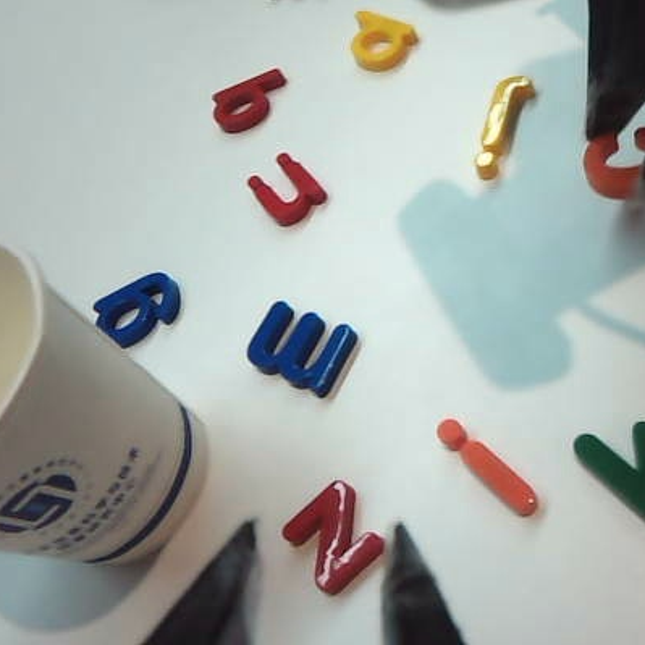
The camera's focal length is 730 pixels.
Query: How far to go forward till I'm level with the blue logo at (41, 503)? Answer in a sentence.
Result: Looking down the gripper's axis, the fingertips are behind the blue logo at (41, 503) by 2.2 in.
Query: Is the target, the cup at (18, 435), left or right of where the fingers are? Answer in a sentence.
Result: To grasp the cup at (18, 435), the jaws have to slide left.
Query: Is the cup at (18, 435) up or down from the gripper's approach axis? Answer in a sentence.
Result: To aim directly at the cup at (18, 435), the end effector must shift, in its own frame, down.
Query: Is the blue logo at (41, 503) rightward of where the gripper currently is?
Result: No.
